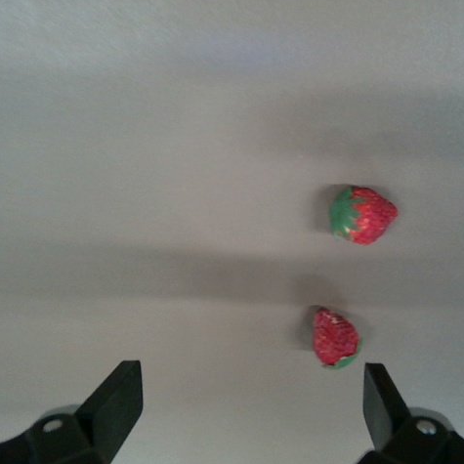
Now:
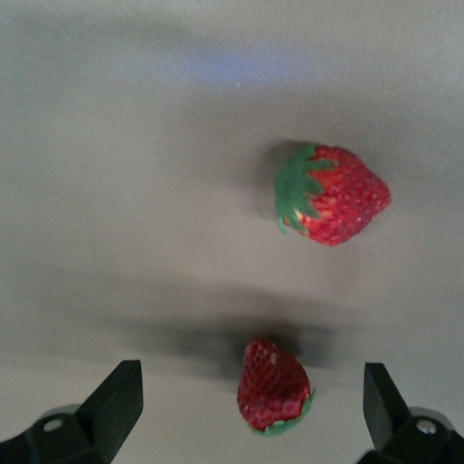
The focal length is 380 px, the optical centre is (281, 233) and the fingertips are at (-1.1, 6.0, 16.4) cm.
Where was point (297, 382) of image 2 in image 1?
[351, 333]
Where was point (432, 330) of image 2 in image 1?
[433, 291]
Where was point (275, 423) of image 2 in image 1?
[341, 358]
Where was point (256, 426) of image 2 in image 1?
[328, 362]
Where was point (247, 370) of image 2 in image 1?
[318, 329]
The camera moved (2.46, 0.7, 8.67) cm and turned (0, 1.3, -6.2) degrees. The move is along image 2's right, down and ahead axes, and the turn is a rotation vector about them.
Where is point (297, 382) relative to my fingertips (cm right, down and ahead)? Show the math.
Same point in image 1: (351, 333)
Lens distortion: small
Corrected for the turn = (351, 333) rotated by (0, -1.3, 6.2) degrees = (331, 339)
Shift in y = 339 - 382 = -43 px
Pixels from centre = 339 - 233 = 106 px
Depth = (focal length * move down - pixels from centre * move ahead) / shift = (380 * 0.7 - 106 * 8.67) / (-43) = (266 - 919.02) / (-43) = -653.02 / (-43) = 15.2 cm
Right of the camera = (x - centre x) * depth / focal length = (297 - 281) * 15.2 / 380 = 0.6 cm
Down from the camera = (y - centre y) * depth / focal length = (382 - 233) * 15.2 / 380 = 6.0 cm
Offset = (right, down, depth) - fingertips = (0.6, 6.0, 15.2) - (-1.1, 6.0, 16.4) = (1.7, 0.0, -1.2) cm
Between the fingers? yes
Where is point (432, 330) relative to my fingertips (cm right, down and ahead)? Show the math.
Same point in image 1: (433, 291)
Lens distortion: small
Corrected for the turn = (433, 291) rotated by (0, -1.3, 6.2) degrees = (416, 306)
Shift in y = 306 - 330 = -24 px
Pixels from centre = 306 - 233 = 73 px
Depth = (focal length * move down - pixels from centre * move ahead) / shift = (380 * 0.7 - 73 * 8.67) / (-24) = (266 - 632.91) / (-24) = -366.91 / (-24) = 15.3 cm
Right of the camera = (x - centre x) * depth / focal length = (432 - 281) * 15.3 / 380 = 6.1 cm
Down from the camera = (y - centre y) * depth / focal length = (330 - 233) * 15.3 / 380 = 3.9 cm
Offset = (right, down, depth) - fingertips = (6.1, 3.9, 15.3) - (-1.1, 6.0, 16.4) = (7.2, -2.1, -1.1) cm
Between the fingers? no
